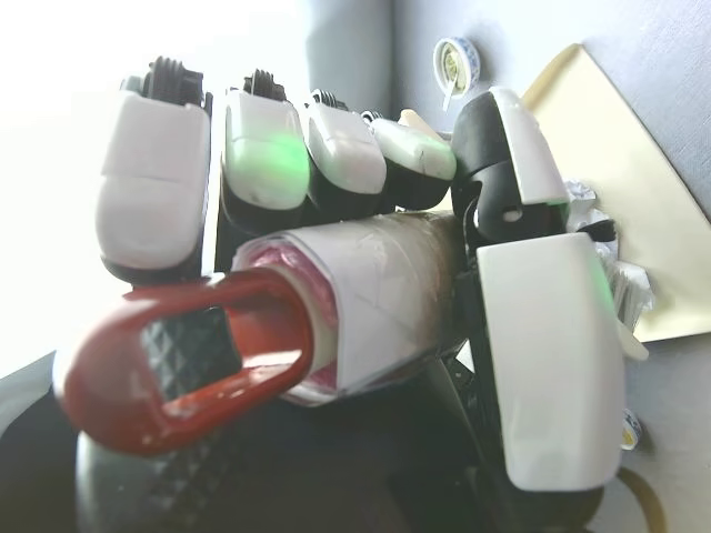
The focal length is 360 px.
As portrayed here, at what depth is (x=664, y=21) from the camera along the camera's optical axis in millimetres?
146

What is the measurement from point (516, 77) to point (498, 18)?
0.038 metres

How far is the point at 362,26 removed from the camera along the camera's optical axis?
303mm

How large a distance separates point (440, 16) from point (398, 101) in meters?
0.119

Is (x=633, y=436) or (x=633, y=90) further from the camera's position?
(x=633, y=436)

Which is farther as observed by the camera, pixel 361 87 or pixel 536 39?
pixel 361 87

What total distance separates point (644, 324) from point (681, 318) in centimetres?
3.0

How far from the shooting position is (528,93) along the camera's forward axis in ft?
0.740

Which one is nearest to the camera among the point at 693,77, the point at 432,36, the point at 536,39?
the point at 693,77

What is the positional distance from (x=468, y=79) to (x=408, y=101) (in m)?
0.125

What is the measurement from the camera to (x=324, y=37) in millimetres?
293

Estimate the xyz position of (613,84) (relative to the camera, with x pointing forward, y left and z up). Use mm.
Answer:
(180, -137, 107)

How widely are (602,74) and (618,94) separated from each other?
14mm

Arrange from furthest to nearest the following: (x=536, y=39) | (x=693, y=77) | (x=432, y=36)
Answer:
1. (x=432, y=36)
2. (x=536, y=39)
3. (x=693, y=77)

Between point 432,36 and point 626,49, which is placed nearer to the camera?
point 626,49

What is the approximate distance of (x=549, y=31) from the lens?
0.195m

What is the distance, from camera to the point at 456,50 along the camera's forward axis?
24.5cm

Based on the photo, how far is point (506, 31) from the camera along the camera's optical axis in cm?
22.1

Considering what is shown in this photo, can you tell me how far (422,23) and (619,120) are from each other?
0.602ft

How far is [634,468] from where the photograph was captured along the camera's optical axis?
0.338 meters

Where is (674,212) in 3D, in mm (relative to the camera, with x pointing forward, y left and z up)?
(184, -173, 40)

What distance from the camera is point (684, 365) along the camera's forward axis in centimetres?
22.8

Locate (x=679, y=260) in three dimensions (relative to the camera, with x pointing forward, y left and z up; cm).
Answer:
(19.5, -18.6, 1.5)
